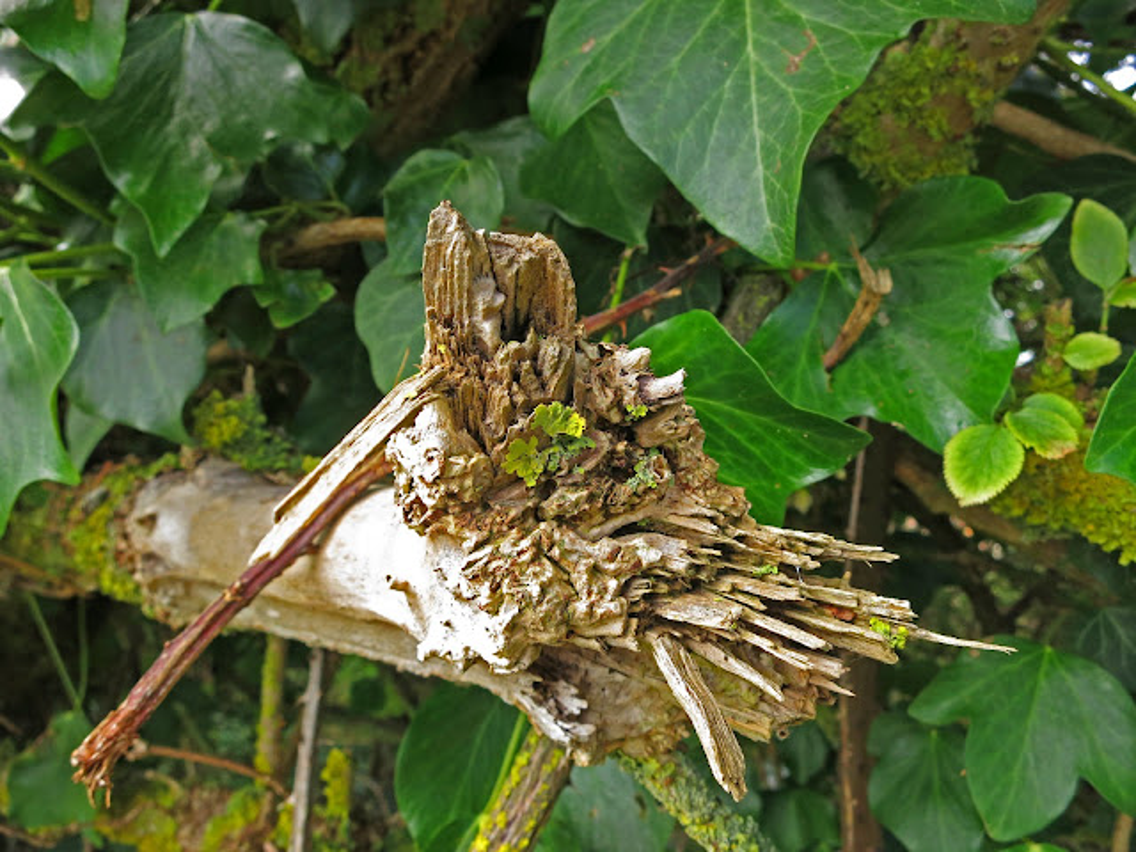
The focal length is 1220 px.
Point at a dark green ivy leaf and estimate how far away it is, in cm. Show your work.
Position in the image: (922, 313)
Edges: (801, 405), (1064, 196)
Size in pixels = √((1064 - 801)² + (405 - 196)²) = 336 px
Real size ≈ 8.2 cm
Depth = focal length · real size / size in pixels = 1220 · 8.2 / 336 = 29.8 cm
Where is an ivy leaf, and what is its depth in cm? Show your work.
Position in the image: (205, 112)
Edges: (98, 148), (357, 98)
Size in pixels = √((357 - 98)² + (148 - 98)²) = 264 px
Real size ≈ 7.1 cm
Depth = focal length · real size / size in pixels = 1220 · 7.1 / 264 = 32.8 cm
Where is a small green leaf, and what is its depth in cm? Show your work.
Position in the image: (748, 414)
Edges: (661, 323), (813, 481)
Size in pixels = √((813 - 661)² + (481 - 323)²) = 219 px
Real size ≈ 4.8 cm
Depth = focal length · real size / size in pixels = 1220 · 4.8 / 219 = 26.7 cm
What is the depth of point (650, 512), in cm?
22.9
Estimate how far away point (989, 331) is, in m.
0.286
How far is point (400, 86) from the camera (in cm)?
38.9
